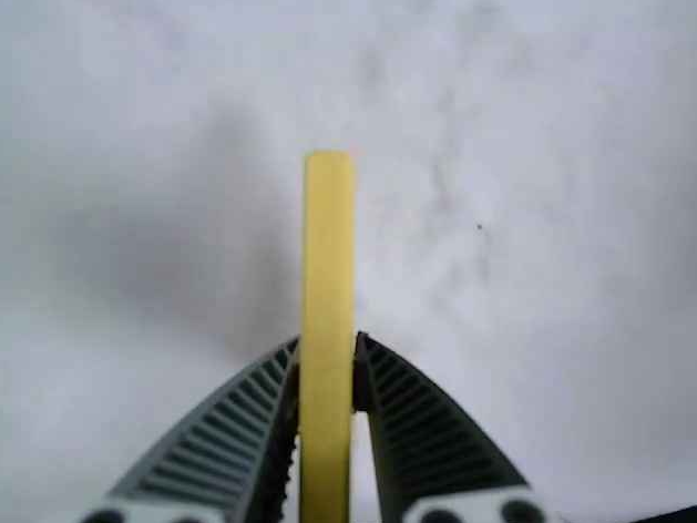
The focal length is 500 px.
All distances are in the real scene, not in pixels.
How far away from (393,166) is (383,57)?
2.5cm

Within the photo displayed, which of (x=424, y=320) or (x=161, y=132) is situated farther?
(x=424, y=320)

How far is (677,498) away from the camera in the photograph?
7.97 inches

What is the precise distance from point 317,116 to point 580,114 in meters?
0.06

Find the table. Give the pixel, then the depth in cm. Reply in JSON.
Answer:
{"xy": [549, 163], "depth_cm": 12.4}

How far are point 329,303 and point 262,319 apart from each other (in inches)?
2.08

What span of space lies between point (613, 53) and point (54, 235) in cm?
14.0

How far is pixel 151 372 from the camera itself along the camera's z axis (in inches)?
6.18

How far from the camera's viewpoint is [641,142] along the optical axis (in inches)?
4.77

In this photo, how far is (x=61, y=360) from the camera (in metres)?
0.15

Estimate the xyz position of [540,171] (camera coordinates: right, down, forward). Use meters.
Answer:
(0.048, -0.022, 0.125)

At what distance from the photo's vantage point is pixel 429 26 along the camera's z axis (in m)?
0.11

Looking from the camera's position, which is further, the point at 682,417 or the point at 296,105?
the point at 682,417

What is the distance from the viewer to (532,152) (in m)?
0.12

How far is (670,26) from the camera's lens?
0.352 feet

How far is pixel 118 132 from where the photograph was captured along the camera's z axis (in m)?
0.12

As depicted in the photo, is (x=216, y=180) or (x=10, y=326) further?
(x=10, y=326)

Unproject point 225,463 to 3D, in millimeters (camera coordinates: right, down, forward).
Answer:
(-21, 35, 87)
